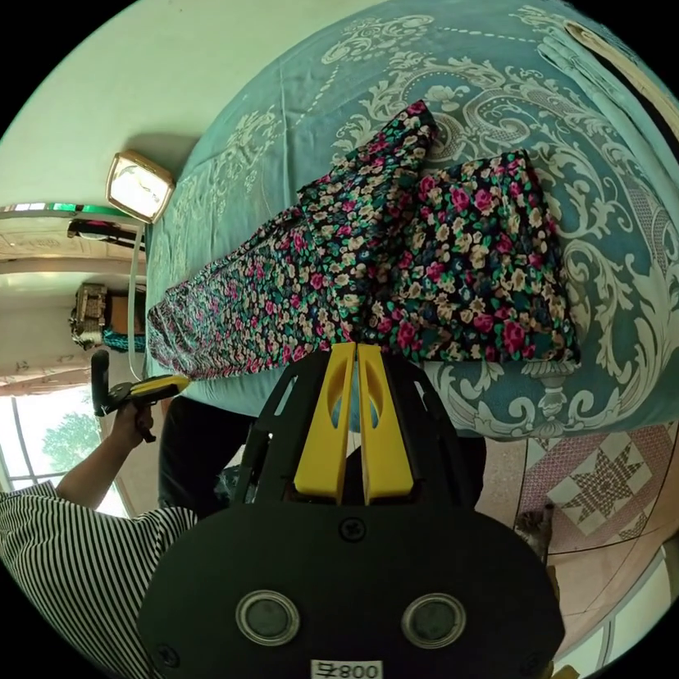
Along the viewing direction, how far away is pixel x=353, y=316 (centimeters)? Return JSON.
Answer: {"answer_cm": 20.1}
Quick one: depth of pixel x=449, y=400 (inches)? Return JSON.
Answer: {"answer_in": 6.4}
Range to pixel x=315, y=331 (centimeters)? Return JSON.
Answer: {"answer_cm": 23.5}
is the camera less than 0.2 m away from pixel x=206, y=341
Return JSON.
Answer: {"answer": false}
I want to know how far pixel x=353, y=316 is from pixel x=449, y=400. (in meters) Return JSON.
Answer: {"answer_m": 0.106}
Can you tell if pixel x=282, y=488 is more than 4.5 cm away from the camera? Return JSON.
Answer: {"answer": true}
